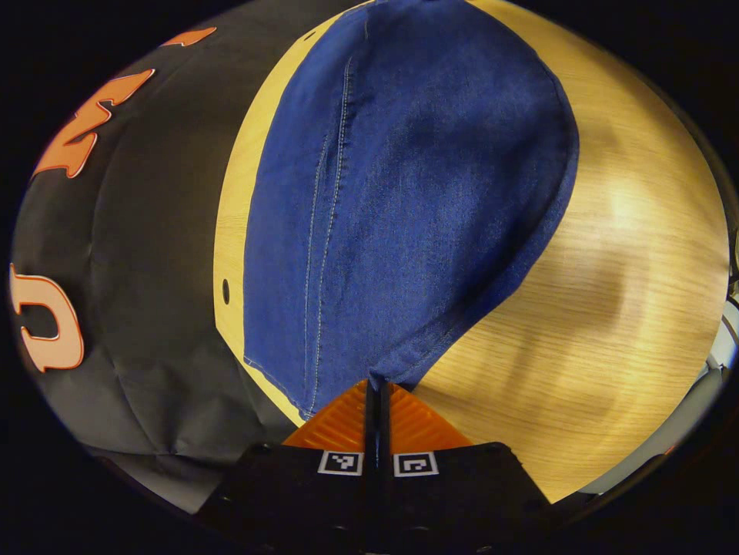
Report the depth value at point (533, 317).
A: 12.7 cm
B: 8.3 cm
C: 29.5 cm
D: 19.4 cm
B

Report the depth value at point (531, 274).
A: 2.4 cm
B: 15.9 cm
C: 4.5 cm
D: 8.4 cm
D

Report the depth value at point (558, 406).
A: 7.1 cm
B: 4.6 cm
A

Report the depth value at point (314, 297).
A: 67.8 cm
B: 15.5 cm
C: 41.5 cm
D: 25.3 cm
B

